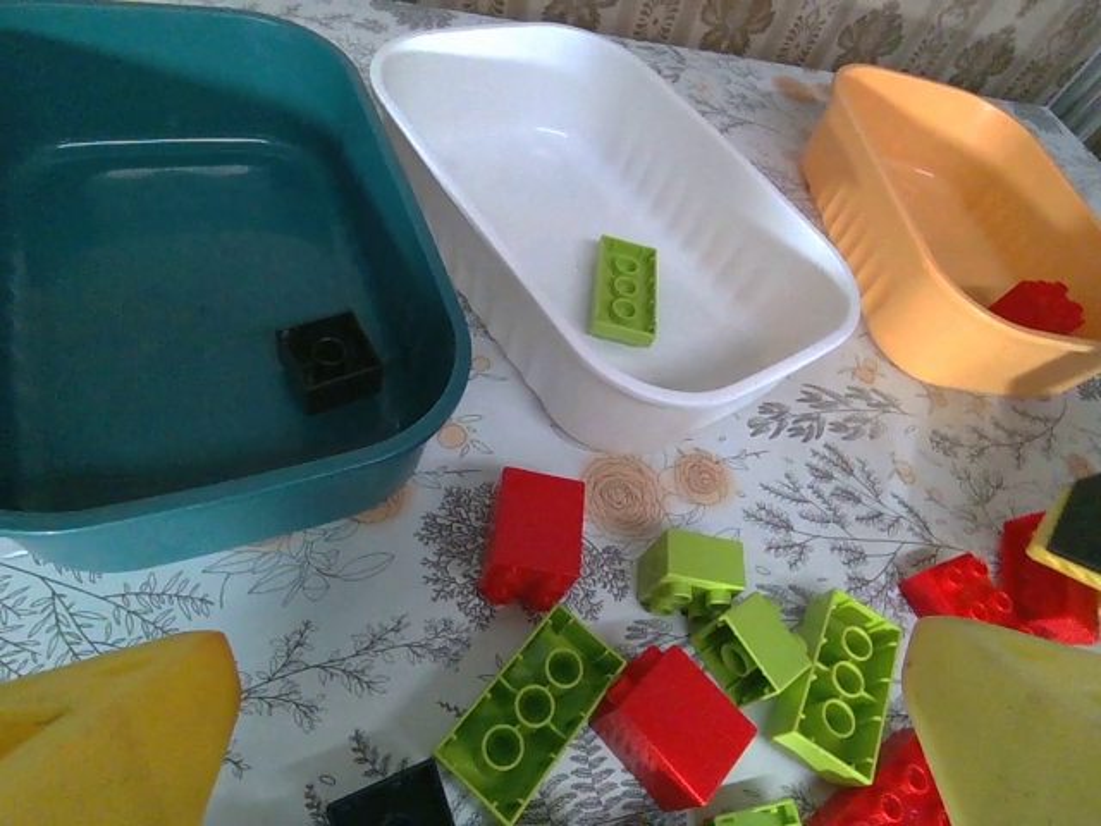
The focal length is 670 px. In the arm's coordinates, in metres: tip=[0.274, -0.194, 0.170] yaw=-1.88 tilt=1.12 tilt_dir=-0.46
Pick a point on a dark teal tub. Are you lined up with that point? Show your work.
Dark teal tub: at (203, 193)
Where the gripper would land, going straight down: (442, 790)
Offset right in the image ≈ -0.136 m
Offset up in the image ≈ 0.247 m
Image right, in the arm's axes = (cos(yaw), sin(yaw)) = (cos(-1.88), sin(-1.88)) = (-0.304, -0.953)
Image up, in the arm's axes = (-sin(yaw), cos(yaw)) = (0.953, -0.304)
Move = offset right * image right + offset up * image up = -0.136 * (-0.304, -0.953) + 0.247 * (0.953, -0.304) = (0.277, 0.055) m
Target = tip + move = (0.274, -0.194) + (0.277, 0.055) = (0.551, -0.139) m
Distance to move = sqrt(0.277^2 + 0.055^2) = 0.282 m
Lined up (within 0.02 m)? 0.282 >= 0.02, so no
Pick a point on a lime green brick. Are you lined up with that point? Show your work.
Lime green brick: at (828, 718)
Where the gripper would land, going straight down: (442, 790)
Offset right in the image ≈ 0.141 m
Offset up in the image ≈ 0.027 m
Image right, in the arm's axes = (cos(yaw), sin(yaw)) = (cos(-1.88), sin(-1.88)) = (-0.304, -0.953)
Image up, in the arm's axes = (-sin(yaw), cos(yaw)) = (0.953, -0.304)
Move = offset right * image right + offset up * image up = 0.141 * (-0.304, -0.953) + 0.027 * (0.953, -0.304) = (-0.017, -0.143) m
Target = tip + move = (0.274, -0.194) + (-0.017, -0.143) = (0.257, -0.337) m
Distance to move = sqrt((-0.017)^2 + (-0.143)^2) = 0.144 m
Lined up (within 0.02 m)? 0.144 >= 0.02, so no
